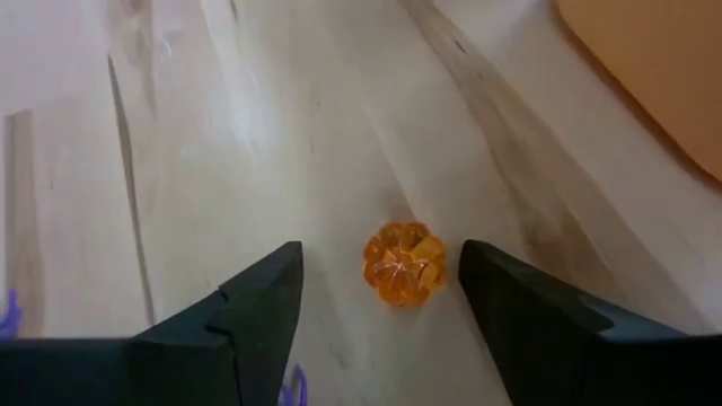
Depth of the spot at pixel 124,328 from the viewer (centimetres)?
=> About 10.4 cm.
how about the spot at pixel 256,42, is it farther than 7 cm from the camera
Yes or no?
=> Yes.
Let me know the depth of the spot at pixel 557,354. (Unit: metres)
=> 0.067 m, roughly.
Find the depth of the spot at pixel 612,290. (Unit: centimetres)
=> Somewhere near 9.8 cm.
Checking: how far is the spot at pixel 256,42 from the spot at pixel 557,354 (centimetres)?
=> ~13.5 cm
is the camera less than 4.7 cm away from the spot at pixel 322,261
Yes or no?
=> No.
